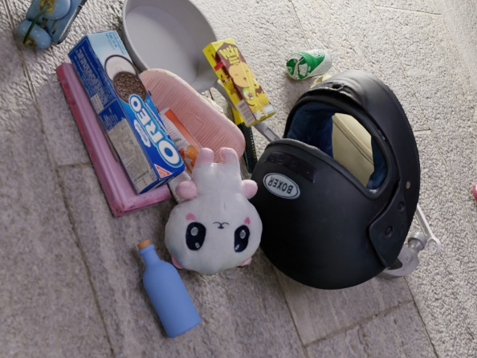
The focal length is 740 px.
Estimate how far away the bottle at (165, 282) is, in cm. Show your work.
Edge pixels: (141, 241), (186, 332)
Real size across the line of sight ≈ 13.5 cm
Apparent size = √((186 - 141)² + (332 - 241)²) = 102 px
Depth = focal length × real size / apparent size = 740 × 13.5 / 102 = 97.9 cm
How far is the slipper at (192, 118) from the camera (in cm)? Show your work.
Edge pixels: (143, 71), (242, 156)
Real size across the line of sight ≈ 19.8 cm
Apparent size = √((242 - 143)² + (156 - 71)²) = 130 px
Depth = focal length × real size / apparent size = 740 × 19.8 / 130 = 112.7 cm
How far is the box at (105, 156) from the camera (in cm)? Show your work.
Edge pixels: (68, 61), (130, 212)
Real size across the line of sight ≈ 23.1 cm
Apparent size = √((130 - 68)² + (212 - 61)²) = 163 px
Depth = focal length × real size / apparent size = 740 × 23.1 / 163 = 104.9 cm
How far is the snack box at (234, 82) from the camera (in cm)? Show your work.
Edge pixels: (214, 41), (262, 121)
Real size across the line of sight ≈ 15.3 cm
Apparent size = √((262 - 214)² + (121 - 41)²) = 93 px
Depth = focal length × real size / apparent size = 740 × 15.3 / 93 = 121.7 cm
